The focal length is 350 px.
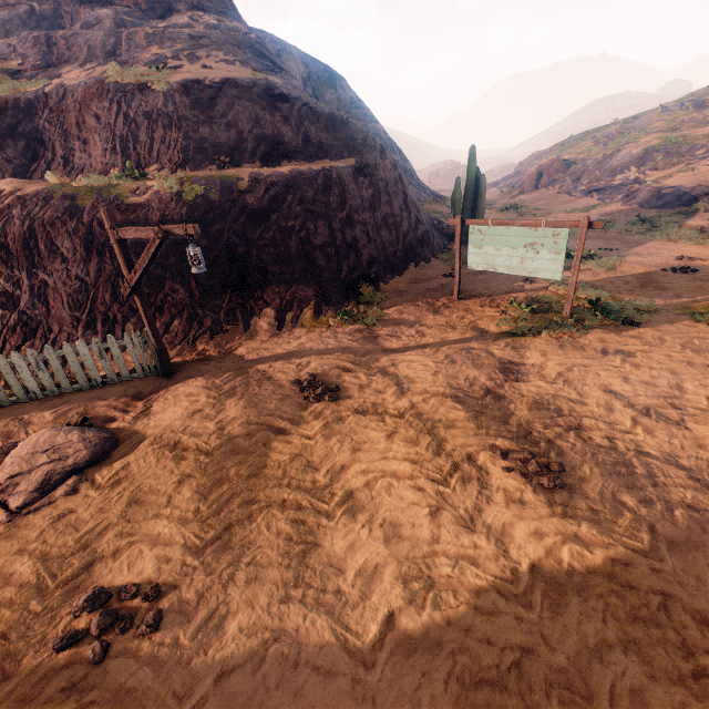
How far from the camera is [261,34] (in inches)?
899

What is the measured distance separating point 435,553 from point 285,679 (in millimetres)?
1636

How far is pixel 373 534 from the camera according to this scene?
371 centimetres

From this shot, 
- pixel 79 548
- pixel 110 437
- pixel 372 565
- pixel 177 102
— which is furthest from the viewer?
pixel 177 102

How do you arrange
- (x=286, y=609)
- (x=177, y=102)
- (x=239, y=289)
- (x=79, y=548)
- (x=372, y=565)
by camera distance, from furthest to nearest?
(x=177, y=102), (x=239, y=289), (x=79, y=548), (x=372, y=565), (x=286, y=609)

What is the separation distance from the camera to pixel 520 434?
195 inches

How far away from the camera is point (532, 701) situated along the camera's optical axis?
2.47m

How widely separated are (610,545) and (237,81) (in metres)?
16.6

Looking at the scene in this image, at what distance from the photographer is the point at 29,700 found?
2721 mm

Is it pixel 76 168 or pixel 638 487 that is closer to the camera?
pixel 638 487

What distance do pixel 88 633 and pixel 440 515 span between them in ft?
11.2

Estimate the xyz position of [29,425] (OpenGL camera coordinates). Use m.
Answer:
(-5.36, -1.18, -5.84)

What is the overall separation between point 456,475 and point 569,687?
2.03 metres

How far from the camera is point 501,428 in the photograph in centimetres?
508

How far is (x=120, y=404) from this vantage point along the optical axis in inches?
250

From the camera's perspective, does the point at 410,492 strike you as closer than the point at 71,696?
No

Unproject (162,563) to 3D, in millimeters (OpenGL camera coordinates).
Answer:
(-1962, -2132, -3619)

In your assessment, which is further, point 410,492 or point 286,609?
point 410,492

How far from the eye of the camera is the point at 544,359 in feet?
22.3

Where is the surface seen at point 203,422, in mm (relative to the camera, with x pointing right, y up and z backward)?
(-2323, -1047, -5445)

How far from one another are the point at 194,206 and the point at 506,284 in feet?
30.5

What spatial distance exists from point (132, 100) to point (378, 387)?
13147mm

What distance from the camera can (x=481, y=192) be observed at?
51.3 ft
